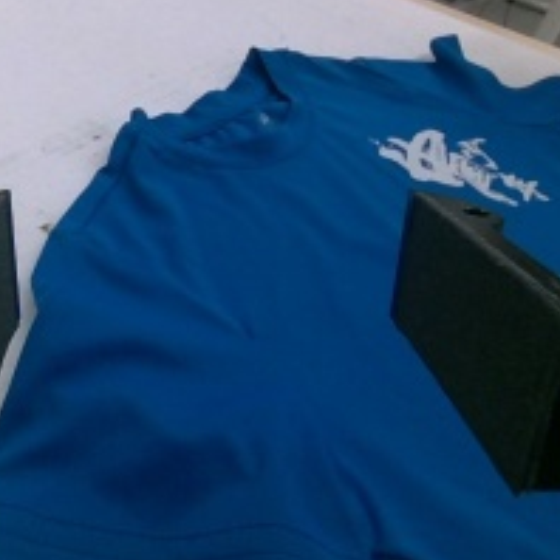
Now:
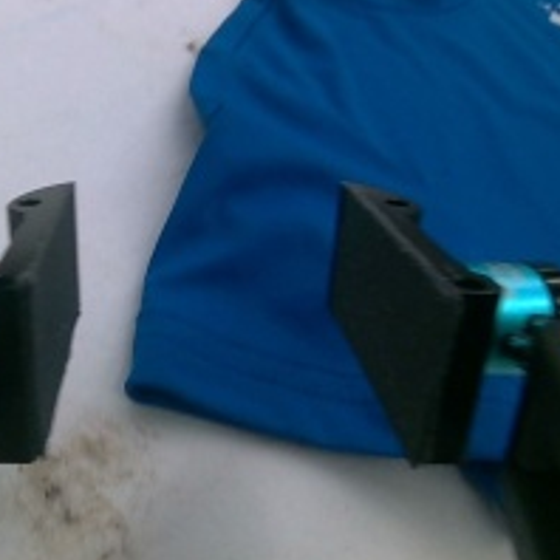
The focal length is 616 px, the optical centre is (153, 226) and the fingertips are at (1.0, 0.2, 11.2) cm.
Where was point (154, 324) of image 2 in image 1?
out of view
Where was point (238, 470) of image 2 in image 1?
out of view
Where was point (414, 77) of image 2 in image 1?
[251, 229]
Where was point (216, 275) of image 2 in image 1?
[49, 459]
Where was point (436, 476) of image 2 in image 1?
out of view
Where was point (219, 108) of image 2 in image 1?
[58, 292]
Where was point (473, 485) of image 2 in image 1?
out of view
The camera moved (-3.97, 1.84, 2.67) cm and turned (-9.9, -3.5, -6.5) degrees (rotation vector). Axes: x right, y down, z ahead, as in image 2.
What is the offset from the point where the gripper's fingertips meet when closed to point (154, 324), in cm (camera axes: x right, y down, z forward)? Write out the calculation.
Same point in image 1: out of view, so can't triangulate
Depth by eye ≈ 14.8 cm
Right of the camera = (x - centre x) · depth / focal length = (154 - 153) · 14.8 / 616 = 0.0 cm
Down from the camera = (y - centre y) · depth / focal length = (324 - 226) · 14.8 / 616 = 2.4 cm
Offset = (right, down, depth) - fingertips = (0.0, 2.4, 14.8) - (1.0, 0.2, 11.2) = (-1.0, 2.2, 3.6) cm
Between the fingers? no
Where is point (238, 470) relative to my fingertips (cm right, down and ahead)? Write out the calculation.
Same point in image 1: out of view, so can't triangulate
Depth by eye ≈ 13.3 cm
Right of the camera = (x - centre x) · depth / focal length = (238 - 153) · 13.3 / 616 = 1.8 cm
Down from the camera = (y - centre y) · depth / focal length = (470 - 226) · 13.3 / 616 = 5.3 cm
Offset = (right, down, depth) - fingertips = (1.8, 5.3, 13.3) - (1.0, 0.2, 11.2) = (0.8, 5.1, 2.1) cm
Between the fingers? no
